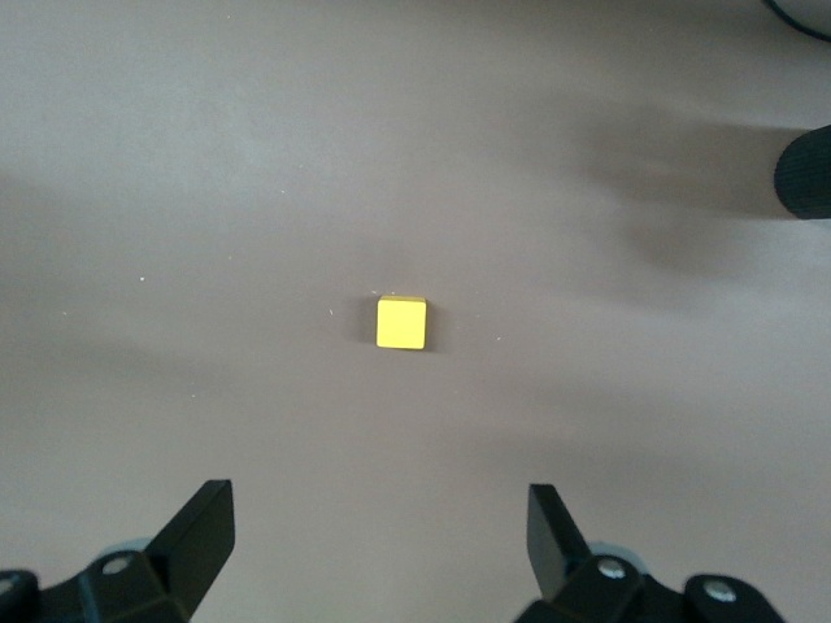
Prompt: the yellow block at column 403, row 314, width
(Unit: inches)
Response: Approx. 2 in

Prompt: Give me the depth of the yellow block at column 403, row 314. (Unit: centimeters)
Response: Approx. 53 cm

